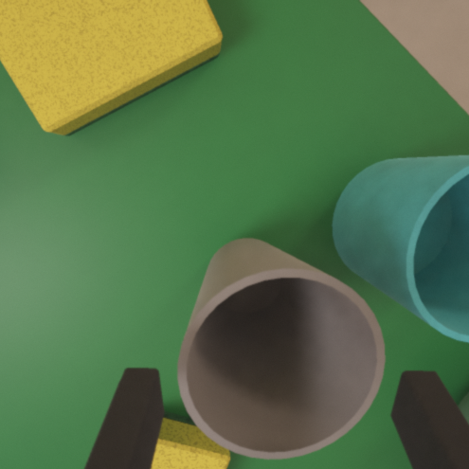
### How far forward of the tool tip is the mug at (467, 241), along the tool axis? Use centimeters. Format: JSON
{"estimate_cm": 12.6}

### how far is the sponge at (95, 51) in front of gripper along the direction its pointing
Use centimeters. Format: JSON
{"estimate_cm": 11.8}

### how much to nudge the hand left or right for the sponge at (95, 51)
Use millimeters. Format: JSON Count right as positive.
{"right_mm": -80}

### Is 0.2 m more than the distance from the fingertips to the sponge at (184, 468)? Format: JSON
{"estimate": true}

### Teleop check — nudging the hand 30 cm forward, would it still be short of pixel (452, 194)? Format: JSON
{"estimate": false}

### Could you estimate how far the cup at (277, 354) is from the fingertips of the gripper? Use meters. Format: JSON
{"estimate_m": 0.085}

